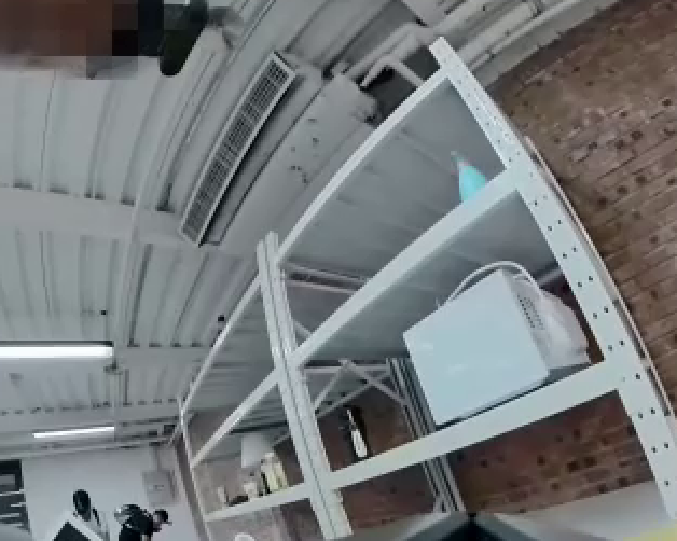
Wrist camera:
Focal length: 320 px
### Estimate depth: the surface at x=387, y=386. (in feet) Just the number.
4.6

### Could you work out the distance between the surface at x=550, y=281 and the surface at x=611, y=220 in feet? Just the number.
1.1

### How far from the camera would you say the surface at x=550, y=281 is in feet? Just the number.
3.2

### depth from camera for the surface at x=611, y=220
(in feet) Just the number.
2.9

### Which of the surface at x=374, y=406 and the surface at x=257, y=240 is the camera farther from?
surface at x=257, y=240

### the camera and the surface at x=503, y=108 less than 5.8 feet apart?
Yes

### Work out how far the surface at x=553, y=348 is from the surface at x=257, y=240. (in feet) Just the number.
6.5

